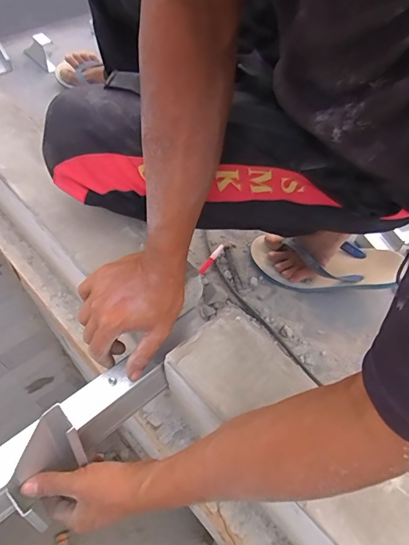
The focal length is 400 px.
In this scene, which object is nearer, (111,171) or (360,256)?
(111,171)

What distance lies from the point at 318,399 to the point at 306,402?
0.035ft

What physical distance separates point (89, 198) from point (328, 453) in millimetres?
363

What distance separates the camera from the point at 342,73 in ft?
0.841

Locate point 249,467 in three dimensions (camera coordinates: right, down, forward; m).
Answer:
(0.035, 0.152, 0.311)

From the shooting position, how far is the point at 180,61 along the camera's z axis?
1.063 ft

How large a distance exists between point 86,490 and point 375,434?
11.51 inches

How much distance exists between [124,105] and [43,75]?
836mm

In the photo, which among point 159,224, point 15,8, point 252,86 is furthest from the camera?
point 15,8

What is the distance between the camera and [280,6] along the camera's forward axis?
1.079 ft

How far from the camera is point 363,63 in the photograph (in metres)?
0.233

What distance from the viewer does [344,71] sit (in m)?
0.254

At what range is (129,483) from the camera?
1.295 ft

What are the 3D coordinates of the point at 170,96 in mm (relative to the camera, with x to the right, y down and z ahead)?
(-29, -151, 341)

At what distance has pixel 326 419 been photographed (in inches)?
11.31

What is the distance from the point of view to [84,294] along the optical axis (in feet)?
1.518

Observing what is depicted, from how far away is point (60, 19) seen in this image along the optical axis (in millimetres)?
1212

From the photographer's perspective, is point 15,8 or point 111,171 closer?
point 111,171

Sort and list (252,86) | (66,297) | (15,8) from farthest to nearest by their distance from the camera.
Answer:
(15,8) → (66,297) → (252,86)

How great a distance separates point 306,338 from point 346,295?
4.52 inches

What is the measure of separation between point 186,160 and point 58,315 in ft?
1.420

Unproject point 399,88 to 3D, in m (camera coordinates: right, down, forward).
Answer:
(0.106, -0.100, 0.217)

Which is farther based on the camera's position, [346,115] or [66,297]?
[66,297]
